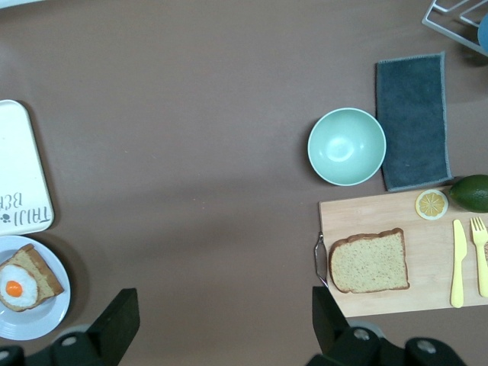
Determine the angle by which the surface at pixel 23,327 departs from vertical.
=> ~76 degrees
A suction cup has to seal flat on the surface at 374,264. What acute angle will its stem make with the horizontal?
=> ~84 degrees
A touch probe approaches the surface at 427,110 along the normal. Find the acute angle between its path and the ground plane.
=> ~89 degrees
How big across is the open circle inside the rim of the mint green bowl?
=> ~12.4 cm
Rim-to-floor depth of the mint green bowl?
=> ~3.8 cm
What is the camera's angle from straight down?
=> ~7 degrees
